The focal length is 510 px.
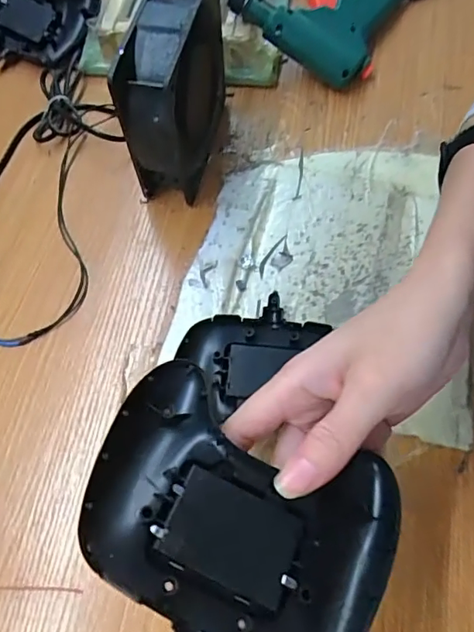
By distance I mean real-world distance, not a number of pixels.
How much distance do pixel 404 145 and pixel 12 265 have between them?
32.6 centimetres

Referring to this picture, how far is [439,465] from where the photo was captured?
0.314 metres

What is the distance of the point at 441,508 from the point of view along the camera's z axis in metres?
0.305

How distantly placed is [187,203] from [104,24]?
0.613ft

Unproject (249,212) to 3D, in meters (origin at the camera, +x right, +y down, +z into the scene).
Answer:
(0.009, -0.080, 0.393)

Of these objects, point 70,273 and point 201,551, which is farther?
point 70,273

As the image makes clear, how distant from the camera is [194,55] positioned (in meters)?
0.367

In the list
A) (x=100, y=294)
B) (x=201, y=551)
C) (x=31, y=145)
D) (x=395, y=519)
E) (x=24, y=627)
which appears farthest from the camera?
(x=31, y=145)

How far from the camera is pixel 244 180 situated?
0.408 meters

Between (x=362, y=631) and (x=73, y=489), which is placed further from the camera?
(x=73, y=489)

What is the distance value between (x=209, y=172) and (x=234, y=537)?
292 mm

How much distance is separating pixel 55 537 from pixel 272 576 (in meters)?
0.162

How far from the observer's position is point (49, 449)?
1.065 feet

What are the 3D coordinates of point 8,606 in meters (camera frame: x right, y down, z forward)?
(-0.127, 0.162, 0.288)

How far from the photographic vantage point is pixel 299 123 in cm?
43.2

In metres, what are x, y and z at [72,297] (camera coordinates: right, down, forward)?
(-0.120, -0.013, 0.369)

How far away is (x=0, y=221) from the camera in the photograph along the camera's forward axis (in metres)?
0.401

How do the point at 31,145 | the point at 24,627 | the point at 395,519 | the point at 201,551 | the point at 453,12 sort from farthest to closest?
the point at 453,12 → the point at 31,145 → the point at 24,627 → the point at 395,519 → the point at 201,551

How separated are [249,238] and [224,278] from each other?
0.127 feet

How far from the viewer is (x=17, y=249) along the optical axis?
1.280ft

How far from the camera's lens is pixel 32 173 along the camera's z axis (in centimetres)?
41.8

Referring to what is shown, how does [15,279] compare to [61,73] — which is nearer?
[15,279]
